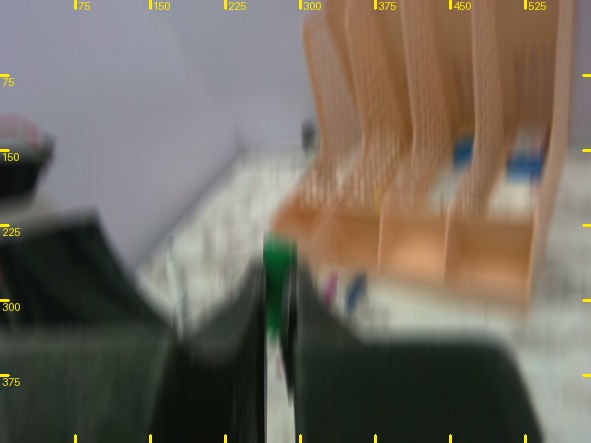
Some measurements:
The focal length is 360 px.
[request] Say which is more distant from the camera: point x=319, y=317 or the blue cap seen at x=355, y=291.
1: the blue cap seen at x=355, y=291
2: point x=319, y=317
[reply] 1
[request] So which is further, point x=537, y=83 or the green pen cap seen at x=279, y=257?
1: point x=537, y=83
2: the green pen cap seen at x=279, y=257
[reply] 1
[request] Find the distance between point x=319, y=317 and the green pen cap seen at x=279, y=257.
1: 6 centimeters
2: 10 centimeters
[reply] 1
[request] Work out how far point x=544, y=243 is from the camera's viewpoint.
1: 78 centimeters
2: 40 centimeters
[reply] 2
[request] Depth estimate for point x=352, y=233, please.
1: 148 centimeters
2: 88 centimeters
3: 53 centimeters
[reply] 3
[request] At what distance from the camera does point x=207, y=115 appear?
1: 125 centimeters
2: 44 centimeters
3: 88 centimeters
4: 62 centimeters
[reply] 3
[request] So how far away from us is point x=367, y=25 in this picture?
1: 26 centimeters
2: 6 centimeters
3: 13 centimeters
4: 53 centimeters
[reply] 4
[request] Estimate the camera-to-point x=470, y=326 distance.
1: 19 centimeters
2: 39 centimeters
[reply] 2
